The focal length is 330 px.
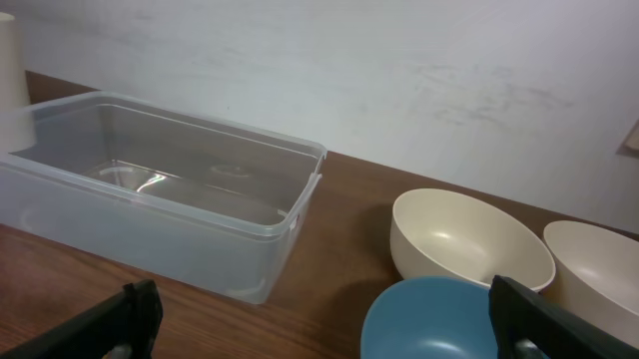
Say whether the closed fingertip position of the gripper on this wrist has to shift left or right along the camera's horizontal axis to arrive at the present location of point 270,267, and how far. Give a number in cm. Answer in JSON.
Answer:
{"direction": "left", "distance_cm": 3.9}

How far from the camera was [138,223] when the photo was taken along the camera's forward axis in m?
0.270

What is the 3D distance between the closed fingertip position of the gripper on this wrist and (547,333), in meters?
0.056

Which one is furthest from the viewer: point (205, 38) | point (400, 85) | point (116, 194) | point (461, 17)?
point (205, 38)

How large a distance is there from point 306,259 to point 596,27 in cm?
53.5

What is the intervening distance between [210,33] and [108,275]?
1.589 ft

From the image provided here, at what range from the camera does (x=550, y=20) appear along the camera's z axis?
1.572 ft

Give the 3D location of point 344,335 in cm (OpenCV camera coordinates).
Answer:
(2.5, 14.0, 28.6)

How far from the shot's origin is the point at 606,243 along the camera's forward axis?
425mm

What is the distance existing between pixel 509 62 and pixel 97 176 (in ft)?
2.084

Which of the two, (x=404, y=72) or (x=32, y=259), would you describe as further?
(x=404, y=72)

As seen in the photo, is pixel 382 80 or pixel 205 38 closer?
pixel 382 80

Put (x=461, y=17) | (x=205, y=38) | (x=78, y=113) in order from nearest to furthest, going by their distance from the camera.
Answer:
(x=78, y=113), (x=461, y=17), (x=205, y=38)

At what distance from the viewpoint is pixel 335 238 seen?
0.401 metres

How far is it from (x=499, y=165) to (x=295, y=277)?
45.5 centimetres

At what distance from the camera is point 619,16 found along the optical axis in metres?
0.459

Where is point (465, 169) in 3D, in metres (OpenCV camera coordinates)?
(0.280, -0.017, 0.606)

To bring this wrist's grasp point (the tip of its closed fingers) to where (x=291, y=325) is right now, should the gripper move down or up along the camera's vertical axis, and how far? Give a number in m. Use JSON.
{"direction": "down", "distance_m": 0.096}

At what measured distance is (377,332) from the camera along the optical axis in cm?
24.9

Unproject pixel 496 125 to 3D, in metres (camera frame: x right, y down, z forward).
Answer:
(0.313, -0.092, 0.560)

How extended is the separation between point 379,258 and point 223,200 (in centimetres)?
21.7

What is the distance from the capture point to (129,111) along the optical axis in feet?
1.414

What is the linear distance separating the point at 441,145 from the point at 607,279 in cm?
30.3

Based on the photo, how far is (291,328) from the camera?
11.13 inches

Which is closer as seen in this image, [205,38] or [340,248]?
[340,248]

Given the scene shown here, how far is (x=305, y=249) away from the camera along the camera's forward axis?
0.375 metres

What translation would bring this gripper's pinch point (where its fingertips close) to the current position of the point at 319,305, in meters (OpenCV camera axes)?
(0.002, 0.087, 0.214)
